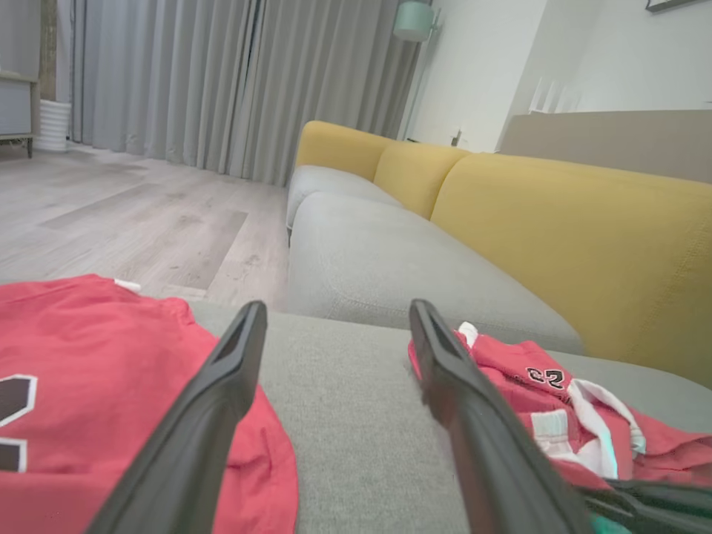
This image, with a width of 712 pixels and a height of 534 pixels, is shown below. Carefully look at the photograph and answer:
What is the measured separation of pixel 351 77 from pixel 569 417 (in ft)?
11.732

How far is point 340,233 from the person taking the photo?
0.919 metres

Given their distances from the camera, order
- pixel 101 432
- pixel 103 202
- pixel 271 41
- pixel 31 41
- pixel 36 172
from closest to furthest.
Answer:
pixel 101 432 < pixel 103 202 < pixel 36 172 < pixel 31 41 < pixel 271 41

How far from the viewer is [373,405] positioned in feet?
0.944

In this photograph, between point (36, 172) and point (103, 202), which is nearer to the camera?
point (103, 202)

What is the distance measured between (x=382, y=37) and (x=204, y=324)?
363.4cm

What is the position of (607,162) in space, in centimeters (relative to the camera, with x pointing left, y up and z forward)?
(-82.2, 34.1, 123.0)

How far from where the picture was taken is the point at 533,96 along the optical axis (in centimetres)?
178.1

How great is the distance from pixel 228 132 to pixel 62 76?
1.387m

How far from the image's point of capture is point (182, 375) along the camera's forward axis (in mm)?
252

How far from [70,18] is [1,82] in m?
1.469

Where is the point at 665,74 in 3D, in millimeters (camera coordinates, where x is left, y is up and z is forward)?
(-1127, 702, 1356)

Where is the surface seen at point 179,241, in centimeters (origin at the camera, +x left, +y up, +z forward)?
(76.2, 11.1, 153.4)

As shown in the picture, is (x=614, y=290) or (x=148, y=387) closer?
(x=148, y=387)

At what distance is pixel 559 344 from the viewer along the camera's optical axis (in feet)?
2.301

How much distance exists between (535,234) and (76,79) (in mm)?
3757

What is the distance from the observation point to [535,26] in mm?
1721

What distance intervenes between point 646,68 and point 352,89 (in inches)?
95.17

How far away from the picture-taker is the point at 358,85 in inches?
133.17

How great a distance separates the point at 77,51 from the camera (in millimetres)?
2869

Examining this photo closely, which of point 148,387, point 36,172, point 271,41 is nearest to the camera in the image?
point 148,387

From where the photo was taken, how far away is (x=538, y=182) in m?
1.069

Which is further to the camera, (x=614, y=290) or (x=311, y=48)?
(x=311, y=48)
